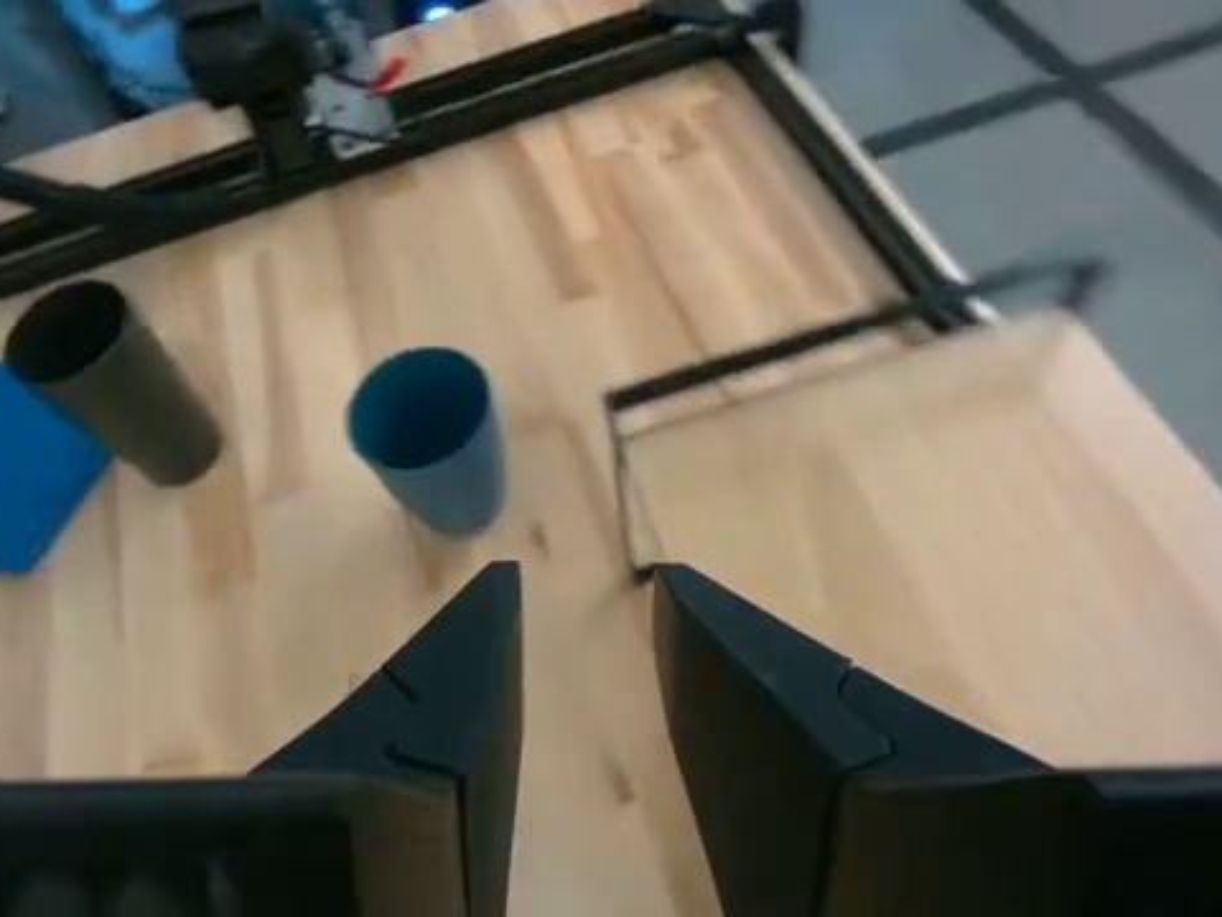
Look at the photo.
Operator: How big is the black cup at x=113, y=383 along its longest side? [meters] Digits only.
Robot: 0.141
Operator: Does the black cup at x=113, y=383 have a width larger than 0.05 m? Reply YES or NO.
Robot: YES
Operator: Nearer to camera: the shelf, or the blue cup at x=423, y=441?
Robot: shelf
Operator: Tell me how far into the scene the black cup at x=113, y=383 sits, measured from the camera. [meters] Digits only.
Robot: 0.456
